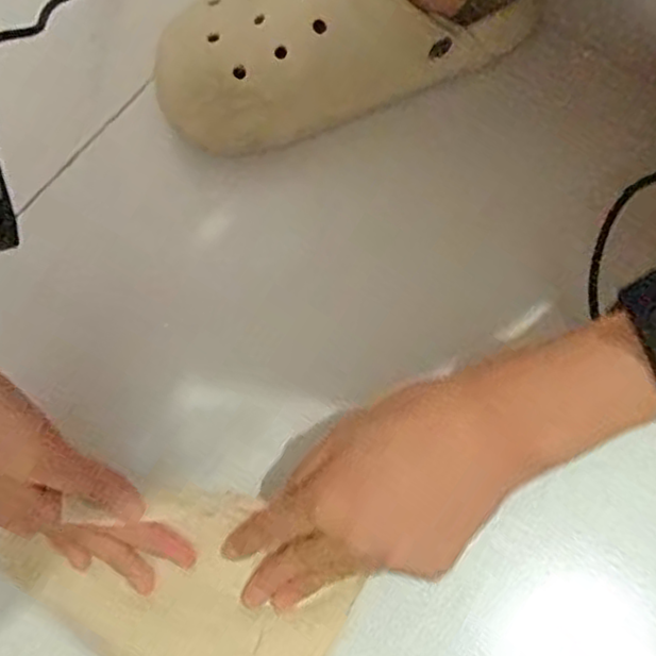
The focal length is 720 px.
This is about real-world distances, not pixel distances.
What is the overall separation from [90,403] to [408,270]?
0.675 ft

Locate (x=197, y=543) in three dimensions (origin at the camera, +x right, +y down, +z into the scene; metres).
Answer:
(-0.068, 0.112, 0.371)

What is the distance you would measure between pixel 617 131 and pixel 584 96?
0.031 meters

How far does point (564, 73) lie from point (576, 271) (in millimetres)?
130

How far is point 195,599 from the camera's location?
0.364 meters

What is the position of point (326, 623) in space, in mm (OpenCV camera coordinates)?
(-1, 147, 354)

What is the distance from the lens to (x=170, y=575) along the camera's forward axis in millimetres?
367

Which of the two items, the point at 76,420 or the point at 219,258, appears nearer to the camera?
the point at 76,420

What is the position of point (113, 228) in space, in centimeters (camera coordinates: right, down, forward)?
(-13.4, -6.2, 45.0)

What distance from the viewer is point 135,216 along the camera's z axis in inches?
17.82

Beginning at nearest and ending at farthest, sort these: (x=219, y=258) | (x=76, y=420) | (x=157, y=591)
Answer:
1. (x=157, y=591)
2. (x=76, y=420)
3. (x=219, y=258)

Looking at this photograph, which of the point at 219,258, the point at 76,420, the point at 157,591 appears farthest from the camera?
the point at 219,258

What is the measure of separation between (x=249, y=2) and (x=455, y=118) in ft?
0.481

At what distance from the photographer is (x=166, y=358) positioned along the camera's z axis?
0.423 m

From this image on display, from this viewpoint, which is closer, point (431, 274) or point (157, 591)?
point (157, 591)

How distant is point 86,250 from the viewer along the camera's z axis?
444mm

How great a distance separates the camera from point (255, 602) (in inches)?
14.16

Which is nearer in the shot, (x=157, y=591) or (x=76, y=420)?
(x=157, y=591)

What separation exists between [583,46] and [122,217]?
0.310 meters

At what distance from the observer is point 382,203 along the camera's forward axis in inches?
18.15

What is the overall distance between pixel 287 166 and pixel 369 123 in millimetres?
60

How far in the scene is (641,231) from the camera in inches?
16.96

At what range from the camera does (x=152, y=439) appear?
402 mm
